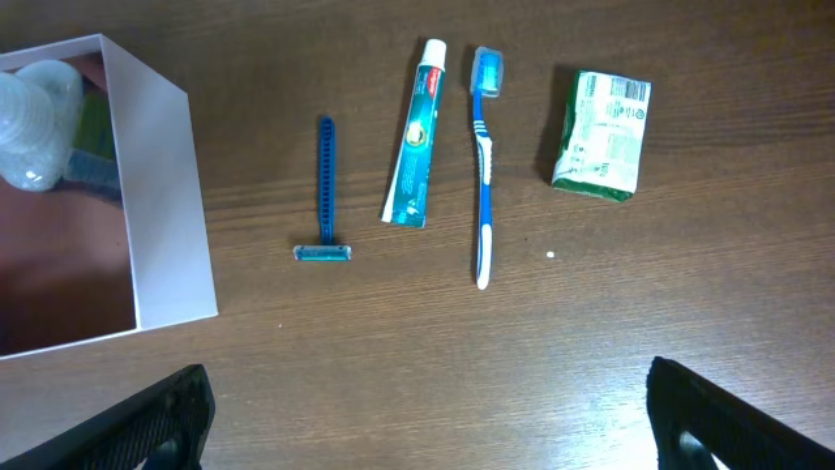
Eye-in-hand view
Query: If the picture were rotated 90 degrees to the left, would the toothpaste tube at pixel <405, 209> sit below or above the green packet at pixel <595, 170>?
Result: below
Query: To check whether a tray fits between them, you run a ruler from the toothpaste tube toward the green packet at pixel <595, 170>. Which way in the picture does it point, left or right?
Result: right
